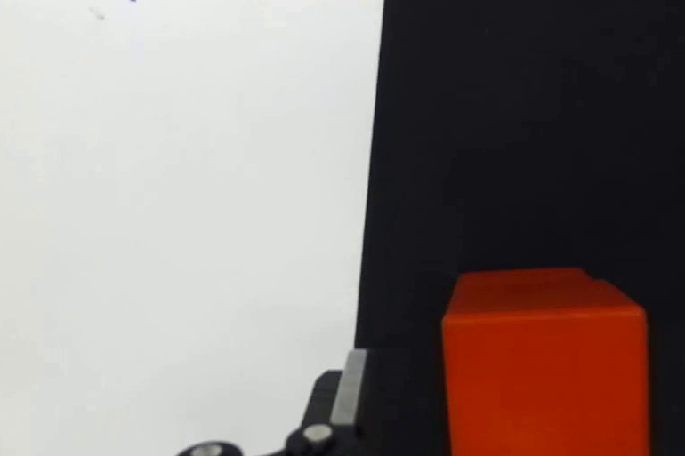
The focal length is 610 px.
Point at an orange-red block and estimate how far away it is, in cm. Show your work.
Pixel: (545, 331)
Edges: (446, 385), (648, 380)
Apparent size = sqrt((648 - 446)^2 + (385 - 380)^2) = 202 px
Real size: about 5.2 cm
Distance from the camera = focal length * real size / apparent size = 610 * 5.2 / 202 = 15.7 cm
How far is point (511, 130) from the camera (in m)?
0.239
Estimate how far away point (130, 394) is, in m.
0.281
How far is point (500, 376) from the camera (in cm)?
16.1
